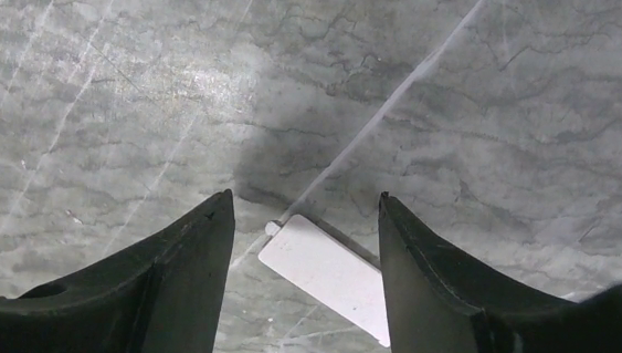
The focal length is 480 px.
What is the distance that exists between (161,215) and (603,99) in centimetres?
14.3

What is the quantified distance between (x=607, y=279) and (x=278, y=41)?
5.22 inches

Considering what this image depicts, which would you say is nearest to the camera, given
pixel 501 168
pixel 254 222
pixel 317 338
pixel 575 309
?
pixel 575 309

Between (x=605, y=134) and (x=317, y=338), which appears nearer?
(x=605, y=134)

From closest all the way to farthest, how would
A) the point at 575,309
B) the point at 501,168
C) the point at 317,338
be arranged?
the point at 575,309
the point at 501,168
the point at 317,338

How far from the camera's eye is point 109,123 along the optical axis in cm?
15.2

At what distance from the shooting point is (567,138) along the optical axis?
0.450 ft

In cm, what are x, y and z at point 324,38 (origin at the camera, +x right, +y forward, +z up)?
(0.4, 13.1, 3.8)

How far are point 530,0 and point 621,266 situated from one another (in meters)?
0.095

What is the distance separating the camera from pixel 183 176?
0.520 ft

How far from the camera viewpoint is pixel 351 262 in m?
0.165

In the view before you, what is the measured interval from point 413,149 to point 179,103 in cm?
7.3

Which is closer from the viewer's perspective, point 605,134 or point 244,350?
point 605,134

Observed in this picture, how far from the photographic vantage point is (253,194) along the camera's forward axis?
15.9cm

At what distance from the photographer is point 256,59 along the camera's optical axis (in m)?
0.136

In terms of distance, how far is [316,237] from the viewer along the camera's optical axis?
0.162m

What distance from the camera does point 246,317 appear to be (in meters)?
0.187

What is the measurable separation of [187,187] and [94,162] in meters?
0.032

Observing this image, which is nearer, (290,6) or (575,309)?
(575,309)

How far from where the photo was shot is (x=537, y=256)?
6.22 inches

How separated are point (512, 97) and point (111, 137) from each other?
0.124 m

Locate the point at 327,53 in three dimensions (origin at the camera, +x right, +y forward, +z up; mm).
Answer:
(5, 133, 35)

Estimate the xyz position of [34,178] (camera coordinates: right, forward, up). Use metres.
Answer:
(-0.095, 0.166, -0.001)
